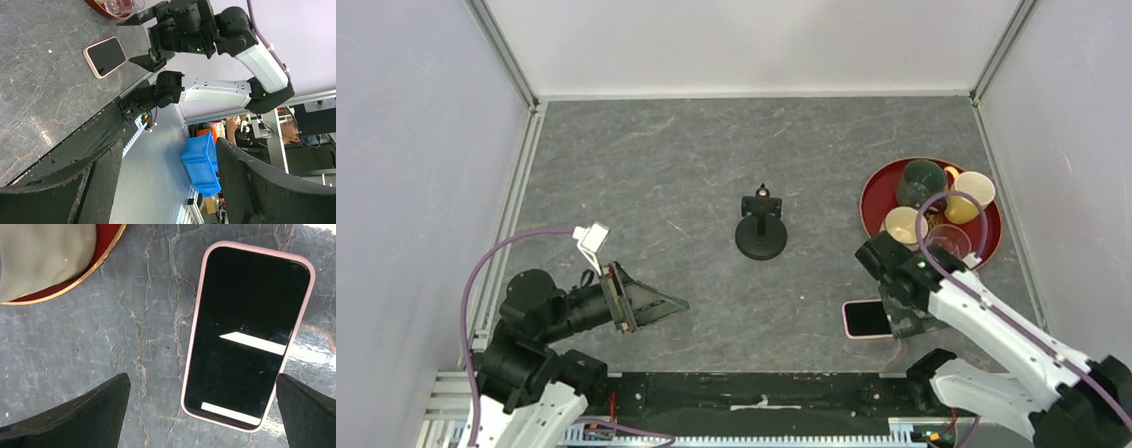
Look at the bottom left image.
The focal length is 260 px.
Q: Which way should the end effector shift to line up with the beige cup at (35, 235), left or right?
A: Left.
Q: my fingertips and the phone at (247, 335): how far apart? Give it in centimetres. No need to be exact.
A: ~6 centimetres.
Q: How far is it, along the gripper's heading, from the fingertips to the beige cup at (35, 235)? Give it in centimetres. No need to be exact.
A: ~5 centimetres.
